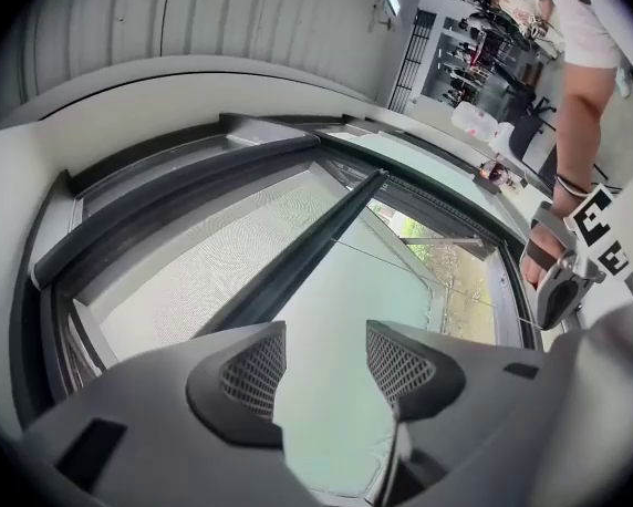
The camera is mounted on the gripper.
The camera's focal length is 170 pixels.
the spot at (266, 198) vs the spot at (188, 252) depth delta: 6.1 inches
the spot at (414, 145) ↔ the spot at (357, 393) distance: 89.2 inches
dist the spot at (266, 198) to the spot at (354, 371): 20.5 inches
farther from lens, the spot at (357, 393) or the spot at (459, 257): the spot at (459, 257)
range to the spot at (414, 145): 60.8 inches
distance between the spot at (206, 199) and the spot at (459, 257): 33.5 inches
